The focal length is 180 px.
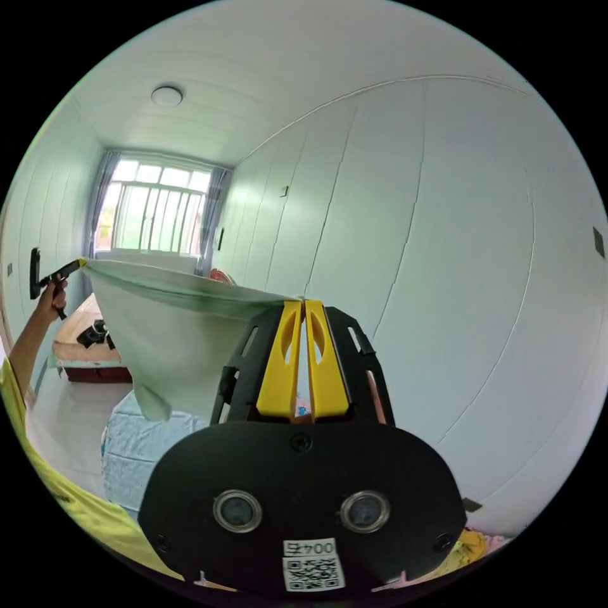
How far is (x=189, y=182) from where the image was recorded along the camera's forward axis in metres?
2.724

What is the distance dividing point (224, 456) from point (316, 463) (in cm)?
2.8

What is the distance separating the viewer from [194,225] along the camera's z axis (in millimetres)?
3192

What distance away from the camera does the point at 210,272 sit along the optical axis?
3572mm

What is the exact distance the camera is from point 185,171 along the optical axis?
2.555m

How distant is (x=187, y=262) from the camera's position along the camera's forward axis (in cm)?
329.3

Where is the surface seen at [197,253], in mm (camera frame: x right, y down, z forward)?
(-2339, -1236, 3468)

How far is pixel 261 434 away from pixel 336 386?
3.5cm

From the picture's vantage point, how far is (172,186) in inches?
100.76

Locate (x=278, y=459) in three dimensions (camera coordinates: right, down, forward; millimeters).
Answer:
(-7, 44, 40)

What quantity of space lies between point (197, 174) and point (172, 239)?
148.9 centimetres

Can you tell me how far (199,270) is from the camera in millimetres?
3502

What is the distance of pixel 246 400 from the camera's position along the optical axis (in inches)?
2.41

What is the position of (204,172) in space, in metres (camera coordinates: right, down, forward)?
(-2.077, -2.883, 2.776)

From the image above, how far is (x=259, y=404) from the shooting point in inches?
2.38

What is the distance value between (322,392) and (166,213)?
4378mm

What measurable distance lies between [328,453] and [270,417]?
2.6cm
